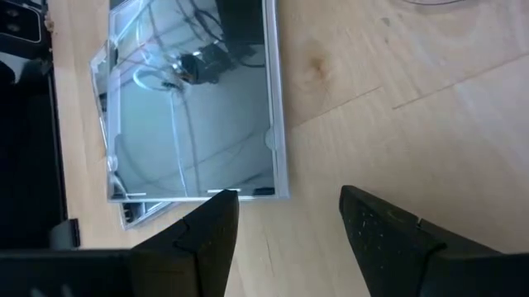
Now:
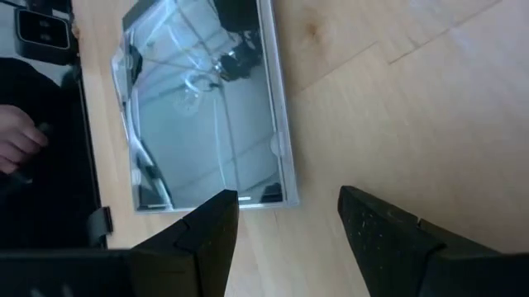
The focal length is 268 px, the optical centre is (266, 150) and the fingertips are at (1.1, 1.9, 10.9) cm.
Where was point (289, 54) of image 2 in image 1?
[290, 83]
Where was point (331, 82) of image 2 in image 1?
[334, 116]
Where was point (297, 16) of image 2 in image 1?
[302, 47]
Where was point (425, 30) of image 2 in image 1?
[430, 82]
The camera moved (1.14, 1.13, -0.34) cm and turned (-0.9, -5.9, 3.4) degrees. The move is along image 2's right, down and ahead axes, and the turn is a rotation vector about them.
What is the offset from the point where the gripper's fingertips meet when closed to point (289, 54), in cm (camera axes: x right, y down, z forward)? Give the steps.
Same point in image 1: (290, 83)
Lens distortion: small
With the camera's turn undone = (290, 83) rotated by (0.9, 5.9, -3.4) degrees = (314, 75)
Parallax in x = 314 - 289 = 25 px
Pixels from centre = 314 - 266 = 48 px
Depth = (focal length * move right - pixels from centre * move ahead) / parallax = (268 * 1.14 - 48 * (-0.34)) / 25 = (305.52 - (-16.32)) / 25 = 321.84 / 25 = 12.9 cm
Right of the camera = (x - centre x) * depth / focal length = (289 - 266) * 12.9 / 268 = 1.1 cm
Down from the camera = (y - centre y) * depth / focal length = (54 - 150) * 12.9 / 268 = -4.6 cm
Offset = (right, down, depth) - fingertips = (1.1, -4.6, 12.9) - (1.1, 1.9, 10.9) = (0.0, -6.5, 2.0) cm
Is that point where the fingertips would close? no
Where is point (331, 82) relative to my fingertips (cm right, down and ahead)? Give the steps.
Same point in image 1: (334, 116)
Lens distortion: small
With the camera's turn undone = (334, 116) rotated by (0.9, 5.9, -3.4) degrees = (362, 106)
Parallax in x = 362 - 331 = 31 px
Pixels from centre = 362 - 266 = 96 px
Depth = (focal length * move right - pixels from centre * move ahead) / parallax = (268 * 1.14 - 96 * (-0.34)) / 31 = (305.52 - (-32.64)) / 31 = 338.16 / 31 = 10.9 cm
Right of the camera = (x - centre x) * depth / focal length = (331 - 266) * 10.9 / 268 = 2.6 cm
Down from the camera = (y - centre y) * depth / focal length = (82 - 150) * 10.9 / 268 = -2.8 cm
Offset = (right, down, depth) - fingertips = (2.6, -2.8, 10.9) - (1.1, 1.9, 10.9) = (1.5, -4.7, 0.0) cm
Is that point where the fingertips would close? no
